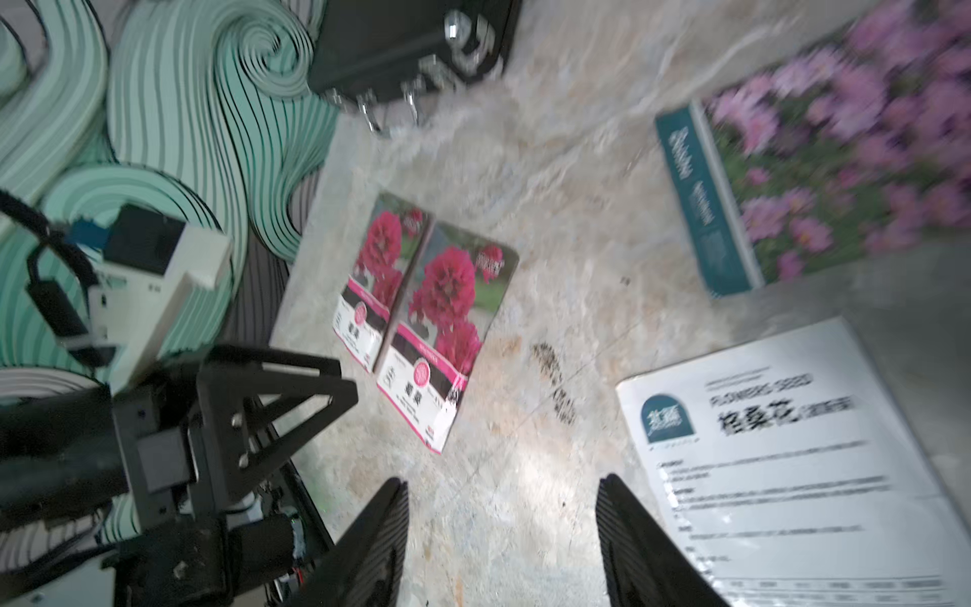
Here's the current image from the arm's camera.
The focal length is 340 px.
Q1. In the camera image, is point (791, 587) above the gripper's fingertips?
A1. No.

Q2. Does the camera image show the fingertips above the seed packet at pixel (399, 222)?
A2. No.

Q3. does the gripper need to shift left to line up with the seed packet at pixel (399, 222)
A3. yes

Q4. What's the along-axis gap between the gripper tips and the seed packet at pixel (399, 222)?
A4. To be level with the seed packet at pixel (399, 222), the gripper must still advance 11.6 inches.

